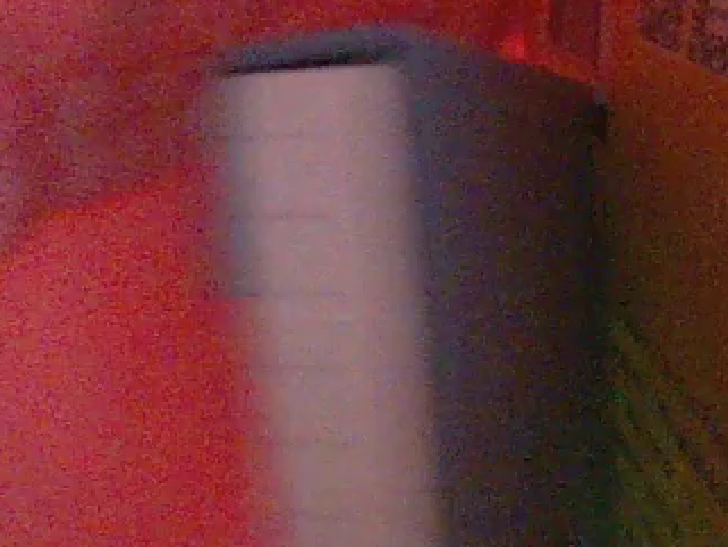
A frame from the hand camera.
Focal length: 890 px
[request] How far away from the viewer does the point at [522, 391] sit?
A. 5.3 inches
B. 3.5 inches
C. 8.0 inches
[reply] B
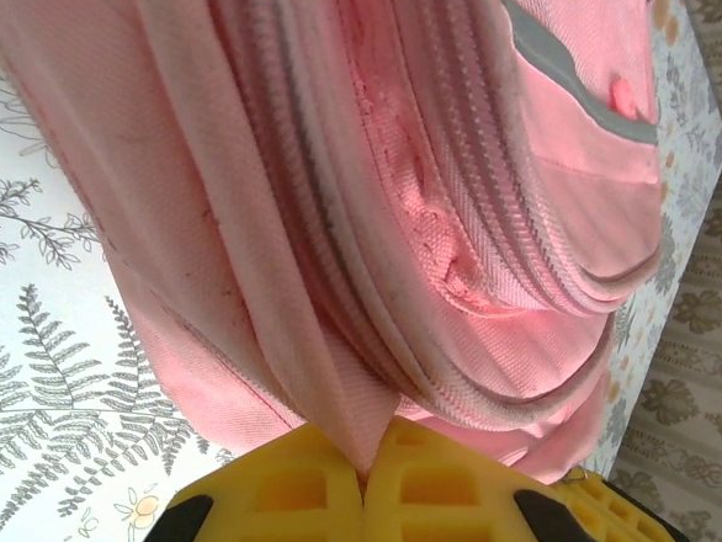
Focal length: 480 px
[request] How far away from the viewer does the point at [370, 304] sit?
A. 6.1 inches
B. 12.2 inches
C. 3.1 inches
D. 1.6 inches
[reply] C
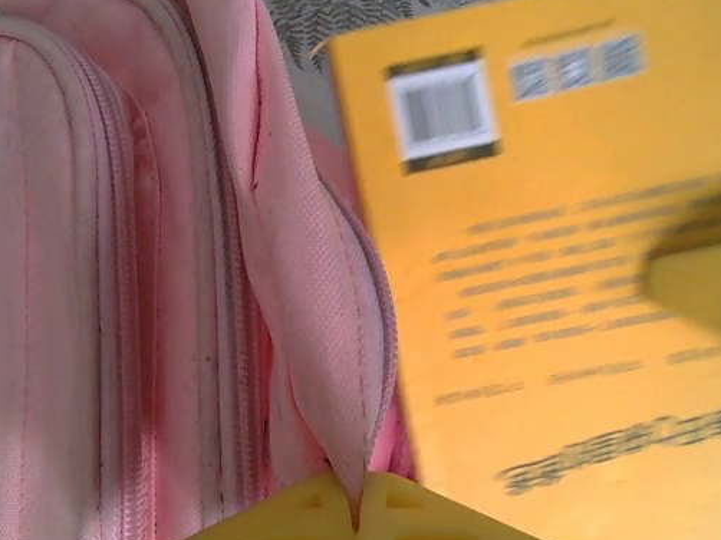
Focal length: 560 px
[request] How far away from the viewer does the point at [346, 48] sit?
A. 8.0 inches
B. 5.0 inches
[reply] A
